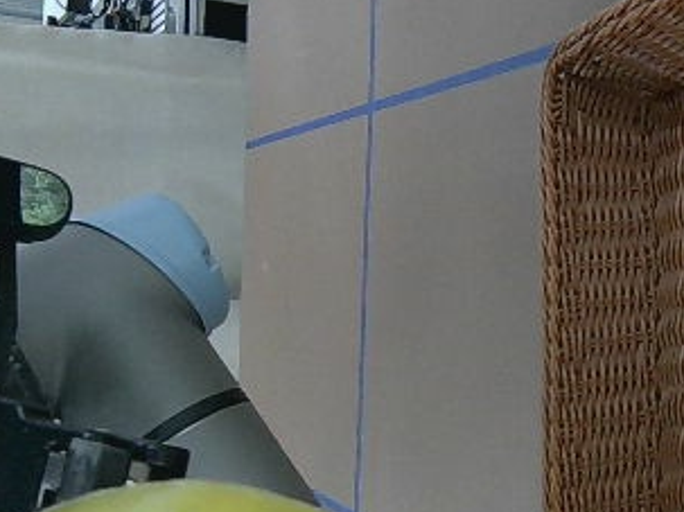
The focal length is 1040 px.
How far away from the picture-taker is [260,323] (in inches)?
51.30

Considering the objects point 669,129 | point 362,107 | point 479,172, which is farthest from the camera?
point 362,107

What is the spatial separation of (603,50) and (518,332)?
0.810ft

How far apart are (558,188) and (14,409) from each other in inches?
15.57

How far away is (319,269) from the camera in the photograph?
3.699ft

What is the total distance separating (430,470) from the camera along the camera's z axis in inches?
34.47

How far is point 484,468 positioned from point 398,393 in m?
0.160

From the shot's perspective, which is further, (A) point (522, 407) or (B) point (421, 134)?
(B) point (421, 134)

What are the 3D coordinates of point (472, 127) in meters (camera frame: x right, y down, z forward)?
(0.104, -0.101, 0.828)

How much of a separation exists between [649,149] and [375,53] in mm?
444

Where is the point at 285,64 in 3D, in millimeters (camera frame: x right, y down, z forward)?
(-66, -225, 1246)

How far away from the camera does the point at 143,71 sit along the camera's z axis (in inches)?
73.15

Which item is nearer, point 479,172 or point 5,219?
point 5,219

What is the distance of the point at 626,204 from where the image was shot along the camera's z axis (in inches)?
23.96

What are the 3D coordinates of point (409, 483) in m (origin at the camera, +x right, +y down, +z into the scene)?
(0.060, 0.202, 0.911)

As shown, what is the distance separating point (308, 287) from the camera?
1.155 m

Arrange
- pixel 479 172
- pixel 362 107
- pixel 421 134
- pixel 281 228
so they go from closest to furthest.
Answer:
pixel 479 172 → pixel 421 134 → pixel 362 107 → pixel 281 228

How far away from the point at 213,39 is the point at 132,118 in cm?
21.1

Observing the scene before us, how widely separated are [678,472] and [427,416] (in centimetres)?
32.9

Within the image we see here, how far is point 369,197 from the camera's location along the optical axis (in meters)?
1.008

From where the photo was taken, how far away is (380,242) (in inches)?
38.68

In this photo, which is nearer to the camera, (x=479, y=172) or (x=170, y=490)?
(x=170, y=490)

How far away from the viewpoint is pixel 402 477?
92.1cm
